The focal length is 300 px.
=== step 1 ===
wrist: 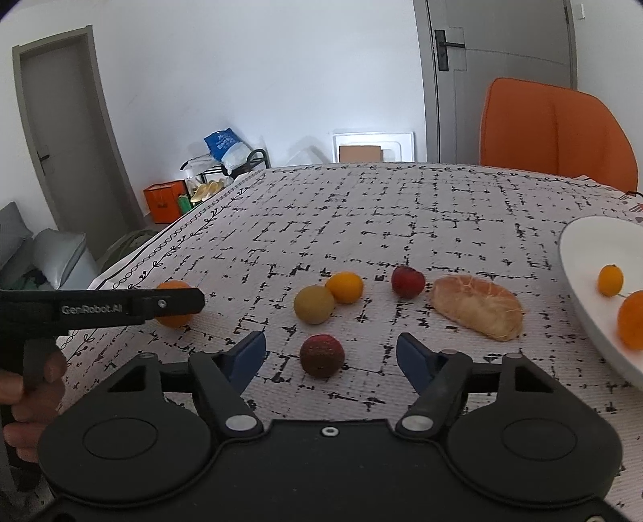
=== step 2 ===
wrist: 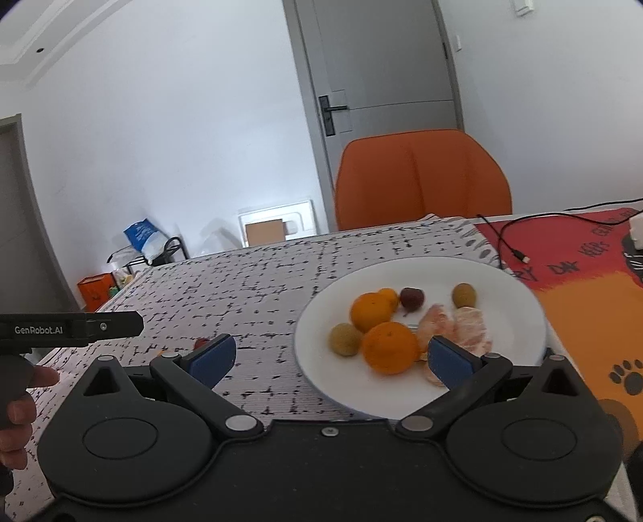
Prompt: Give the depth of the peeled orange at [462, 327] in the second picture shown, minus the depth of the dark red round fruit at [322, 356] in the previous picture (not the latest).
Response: 6.9 cm

